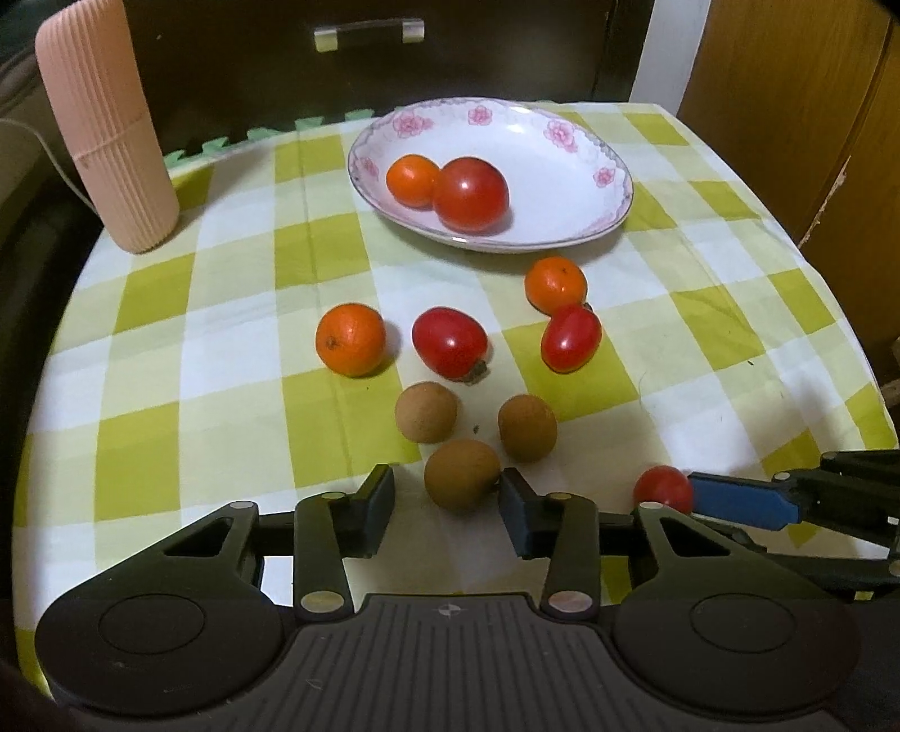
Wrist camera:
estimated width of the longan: 2.6 cm.
